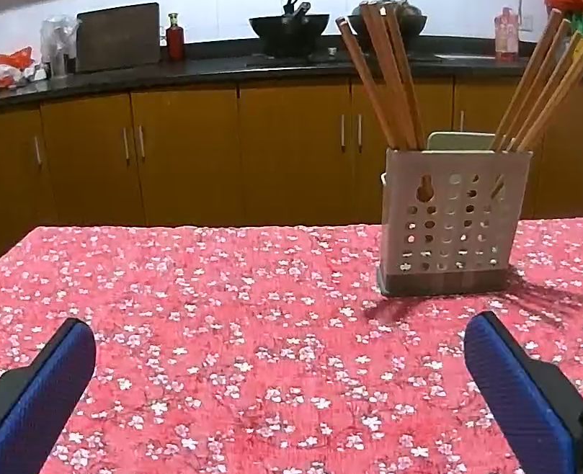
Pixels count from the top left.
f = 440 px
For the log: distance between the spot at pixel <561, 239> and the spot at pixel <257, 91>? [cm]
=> 114.0 centimeters
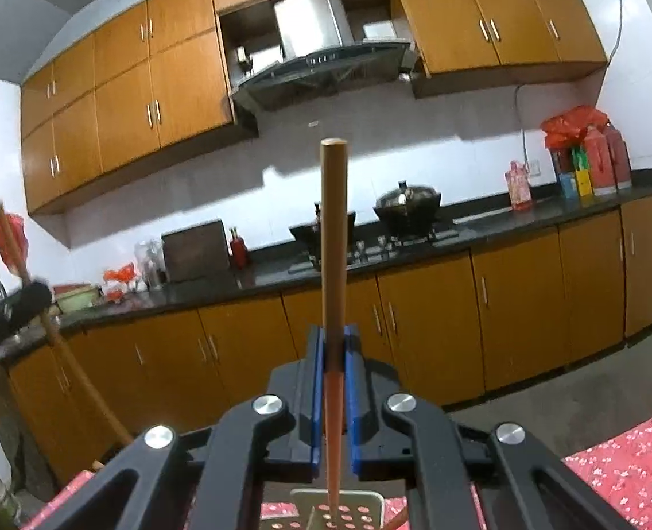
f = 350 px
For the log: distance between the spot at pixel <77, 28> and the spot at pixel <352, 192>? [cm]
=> 215.0 centimeters
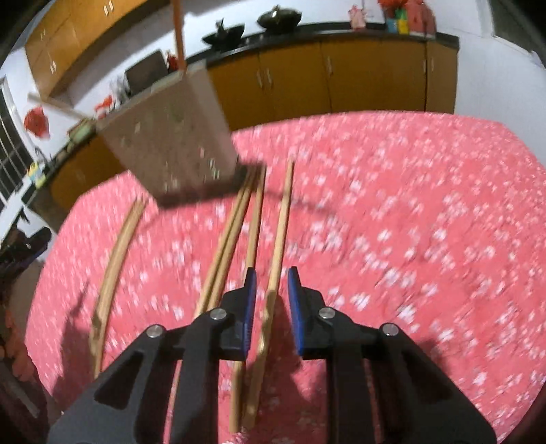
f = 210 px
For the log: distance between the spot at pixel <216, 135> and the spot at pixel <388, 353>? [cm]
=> 20.8 centimeters
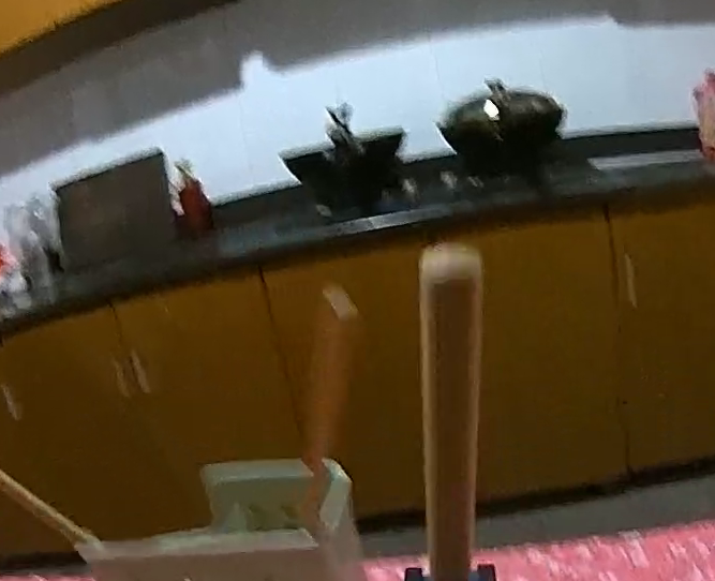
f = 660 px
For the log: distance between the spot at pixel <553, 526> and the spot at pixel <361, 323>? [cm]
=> 65.3 centimeters
